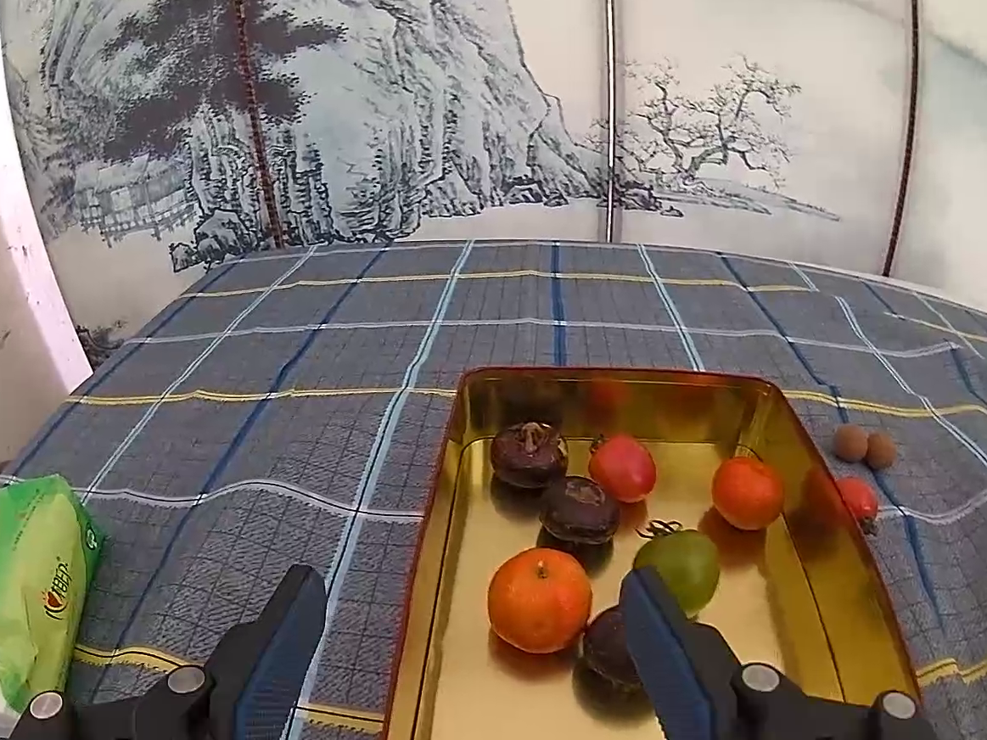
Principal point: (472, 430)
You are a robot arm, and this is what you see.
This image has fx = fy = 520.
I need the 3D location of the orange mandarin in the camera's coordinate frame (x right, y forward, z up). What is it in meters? (0.024, 0.184, -0.059)
